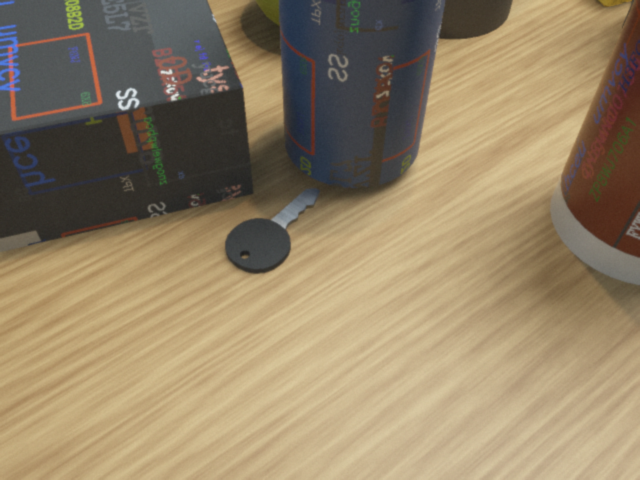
Operator: I need to know: is pixel (628, 98) nearer the camera than the key at pixel (266, 237) is?
Robot: yes
Operator: Distance, pixel (628, 98) to pixel (317, 98)?
Robot: ~10.6 cm
Operator: I want to know how far pixel (165, 15) is from the camera.
Robot: ~26.2 cm
Operator: Please tell me the depth of pixel (194, 310) as seen from the camera.
Robot: ~24.1 cm
Operator: What's the z-distance of pixel (468, 13) from the camera?
Robot: ~34.2 cm
